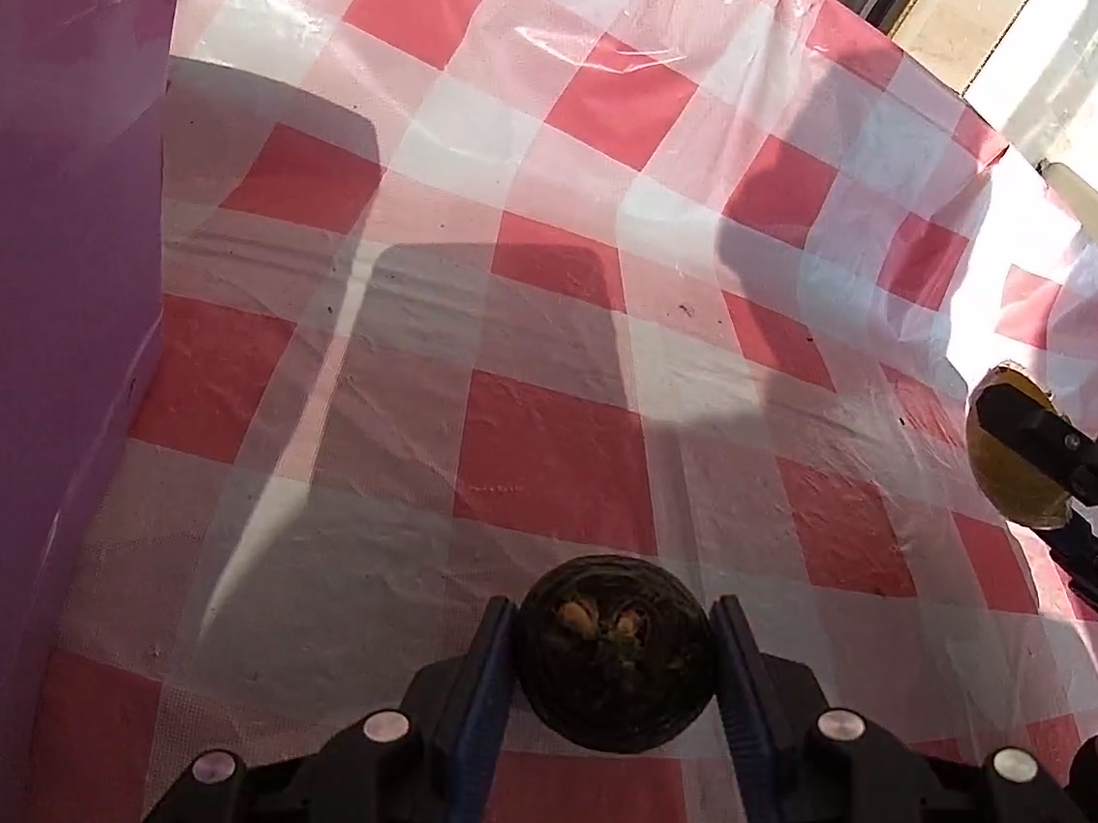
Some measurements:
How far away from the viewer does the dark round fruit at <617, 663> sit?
I'd estimate 10.2 centimetres.
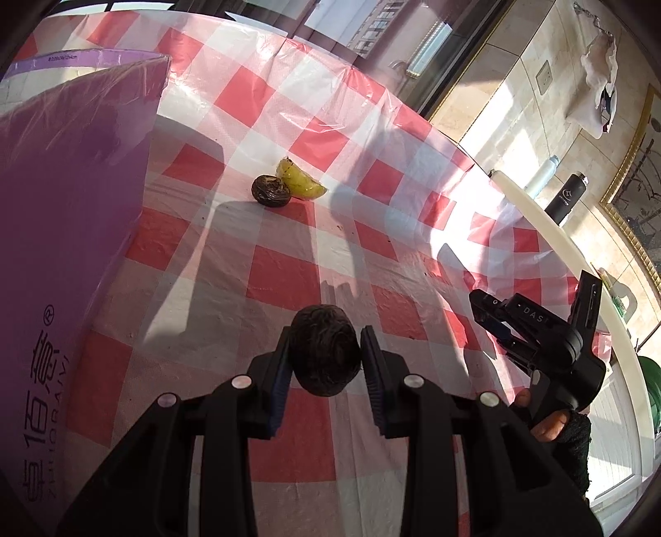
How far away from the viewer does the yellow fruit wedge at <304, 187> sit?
I'd estimate 25.6 centimetres.
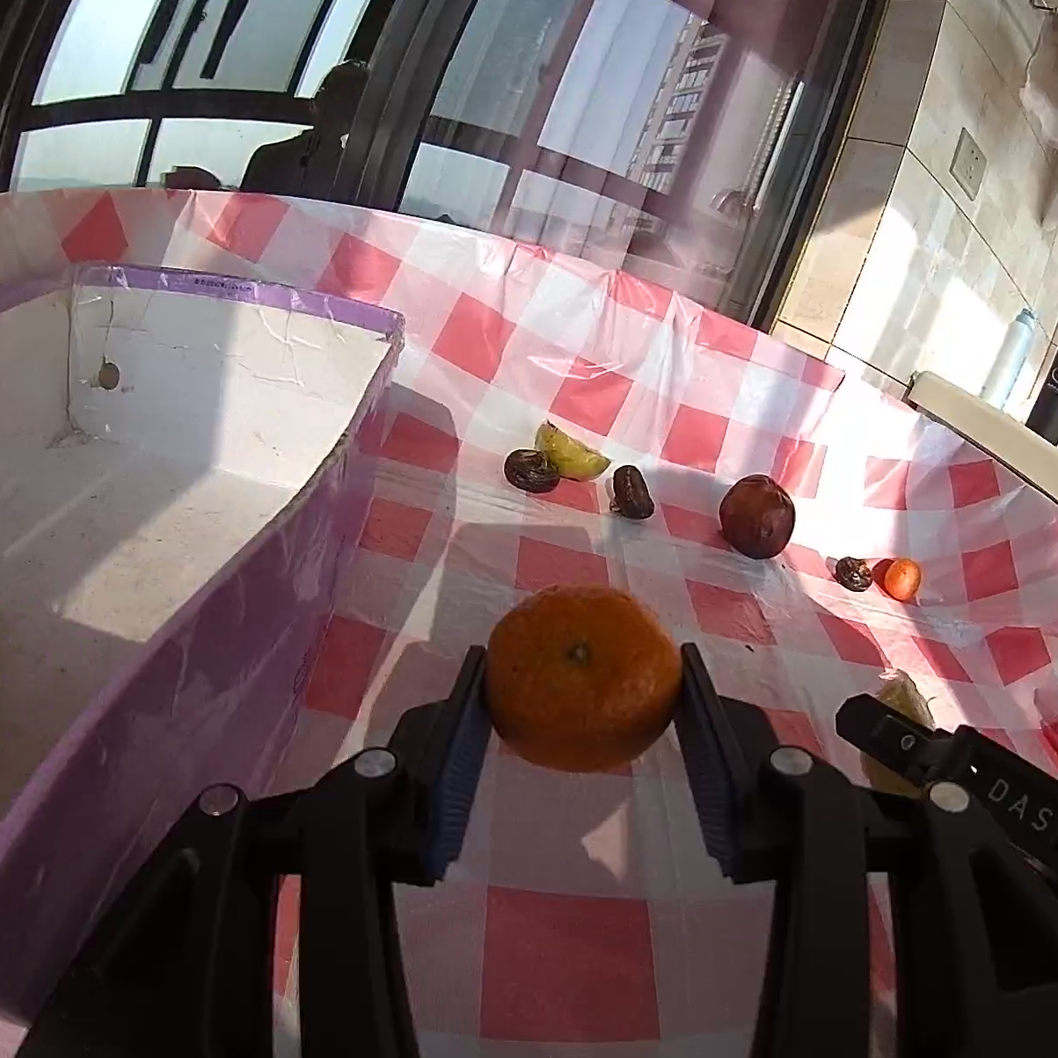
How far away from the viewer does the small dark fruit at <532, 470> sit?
I'd estimate 38.7 centimetres.
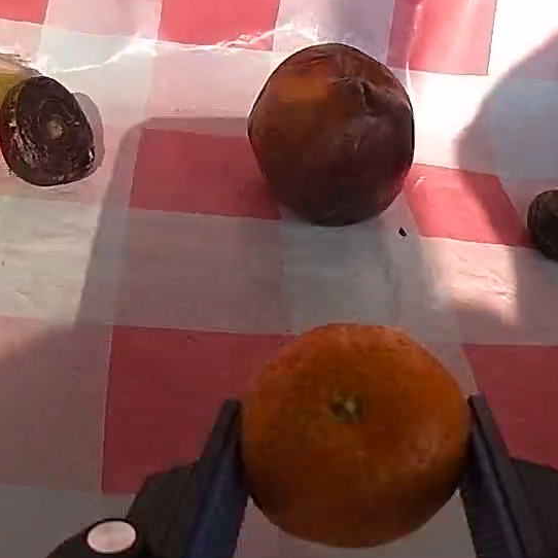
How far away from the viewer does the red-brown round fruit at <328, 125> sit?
I'd estimate 21.0 centimetres.
